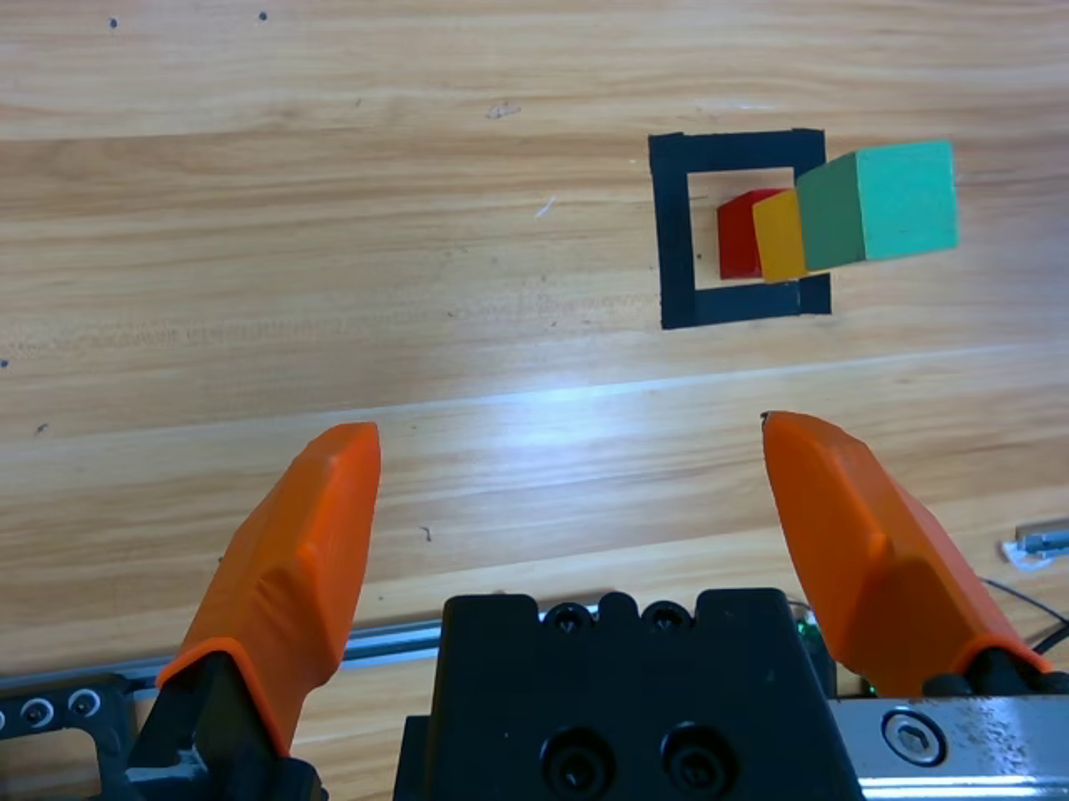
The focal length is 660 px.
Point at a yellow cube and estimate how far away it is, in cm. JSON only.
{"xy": [777, 221], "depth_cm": 29.9}
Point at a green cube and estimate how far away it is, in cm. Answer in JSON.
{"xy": [877, 201], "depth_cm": 24.6}
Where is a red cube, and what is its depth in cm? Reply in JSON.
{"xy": [740, 262], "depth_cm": 34.0}
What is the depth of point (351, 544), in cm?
11.3
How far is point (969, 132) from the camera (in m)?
0.377
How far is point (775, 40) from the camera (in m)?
0.354
